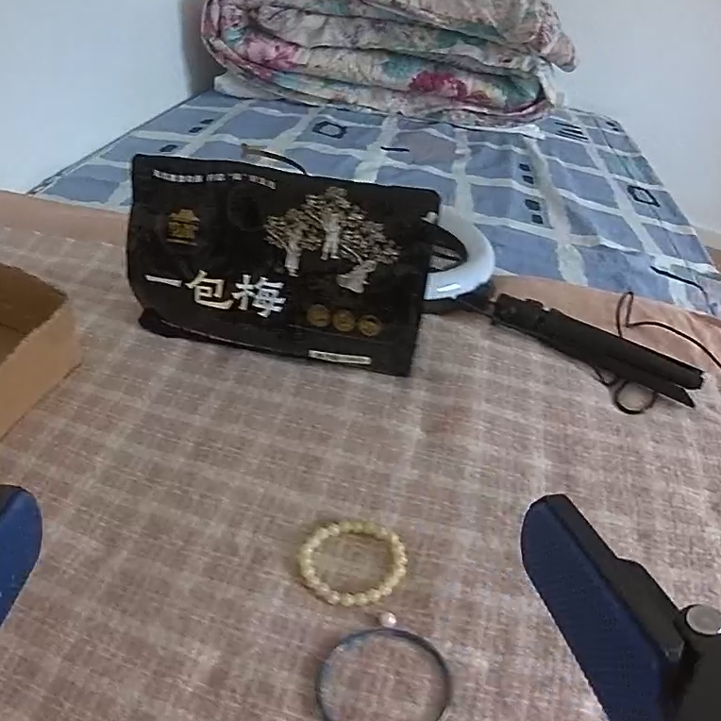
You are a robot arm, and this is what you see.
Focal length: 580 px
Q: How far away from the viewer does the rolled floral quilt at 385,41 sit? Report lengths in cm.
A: about 102.4 cm
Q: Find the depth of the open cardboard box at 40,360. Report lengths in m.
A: about 0.395 m
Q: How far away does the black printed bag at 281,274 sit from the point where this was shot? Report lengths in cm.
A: about 43.6 cm
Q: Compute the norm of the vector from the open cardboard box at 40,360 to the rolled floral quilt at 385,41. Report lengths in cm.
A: about 93.2 cm
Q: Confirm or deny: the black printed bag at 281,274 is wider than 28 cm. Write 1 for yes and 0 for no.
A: 0
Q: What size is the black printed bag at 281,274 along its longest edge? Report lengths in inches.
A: about 9.2 in
